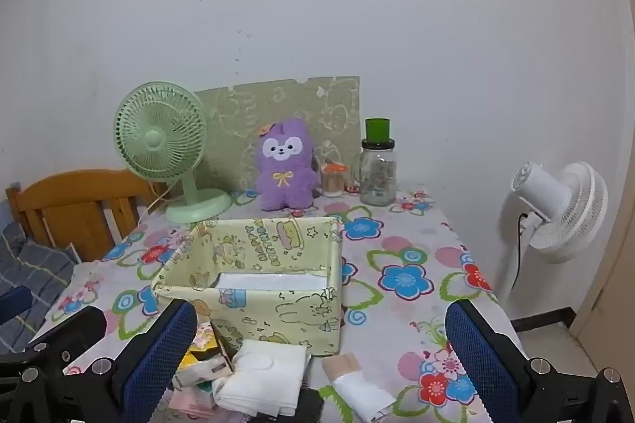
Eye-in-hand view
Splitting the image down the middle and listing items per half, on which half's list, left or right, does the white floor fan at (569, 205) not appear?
left

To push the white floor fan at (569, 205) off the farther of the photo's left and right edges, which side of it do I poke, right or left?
right

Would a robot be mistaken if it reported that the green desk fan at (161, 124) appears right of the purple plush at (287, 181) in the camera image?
yes

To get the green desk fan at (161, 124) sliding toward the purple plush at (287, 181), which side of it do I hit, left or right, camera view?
left

